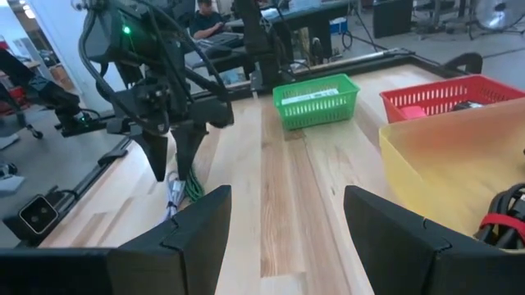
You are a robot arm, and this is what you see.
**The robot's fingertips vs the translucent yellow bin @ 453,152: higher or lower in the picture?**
Lower

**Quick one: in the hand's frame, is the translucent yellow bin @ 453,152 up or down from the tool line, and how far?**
Down by 6.3 centimeters

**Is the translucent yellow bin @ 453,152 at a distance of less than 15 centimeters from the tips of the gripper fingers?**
No

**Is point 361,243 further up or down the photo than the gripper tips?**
Down

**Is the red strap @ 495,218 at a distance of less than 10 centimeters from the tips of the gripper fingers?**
No

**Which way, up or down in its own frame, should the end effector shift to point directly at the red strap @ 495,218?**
Down

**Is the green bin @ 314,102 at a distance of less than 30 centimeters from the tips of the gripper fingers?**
No

